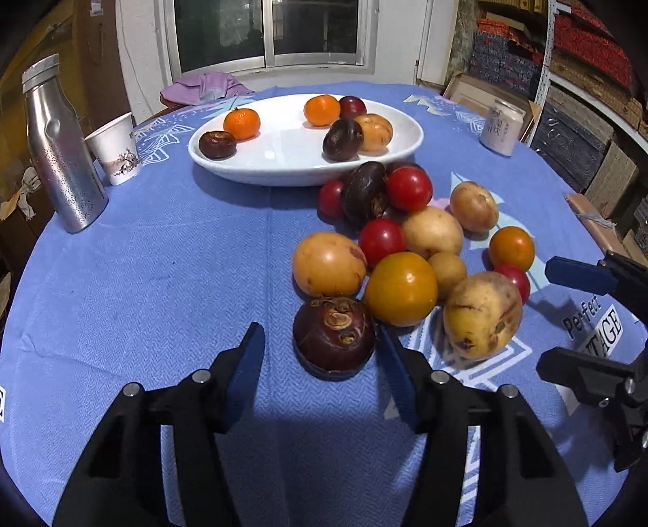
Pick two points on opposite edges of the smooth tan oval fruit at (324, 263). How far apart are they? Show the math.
True size: about 3.9 cm
Endpoints: (292, 265), (365, 262)
Size in the image = sqrt((365 - 292)^2 + (265 - 262)^2) = 73 px
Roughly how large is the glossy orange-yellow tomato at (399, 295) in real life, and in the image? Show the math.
True size: about 3.7 cm
Endpoints: (388, 324), (417, 254)
Size in the image = sqrt((417 - 388)^2 + (324 - 254)^2) = 76 px
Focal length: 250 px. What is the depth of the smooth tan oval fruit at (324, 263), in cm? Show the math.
Depth = focal length * true size / size in the image = 250 * 3.9 / 73 = 13.4 cm
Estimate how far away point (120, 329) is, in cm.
12.0
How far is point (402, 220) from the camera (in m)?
0.157
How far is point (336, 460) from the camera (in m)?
0.086
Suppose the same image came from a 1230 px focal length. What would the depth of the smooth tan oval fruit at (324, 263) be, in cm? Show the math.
Depth = focal length * true size / size in the image = 1230 * 3.9 / 73 = 65.7 cm
